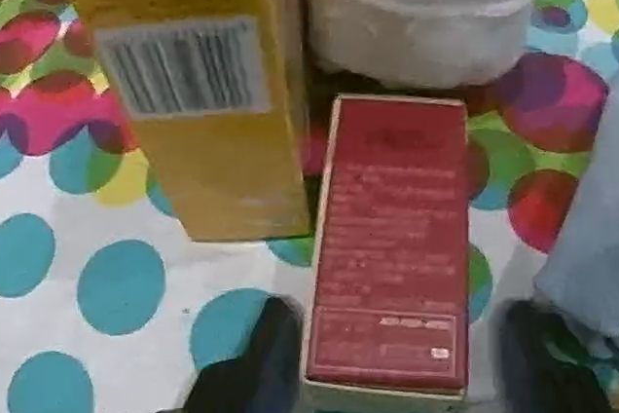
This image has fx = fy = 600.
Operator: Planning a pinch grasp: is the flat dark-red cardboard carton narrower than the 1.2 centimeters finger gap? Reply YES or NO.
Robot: NO
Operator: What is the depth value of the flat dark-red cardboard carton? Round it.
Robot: 10 centimeters
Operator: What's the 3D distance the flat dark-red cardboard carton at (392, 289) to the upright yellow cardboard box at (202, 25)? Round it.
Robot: 5 centimeters
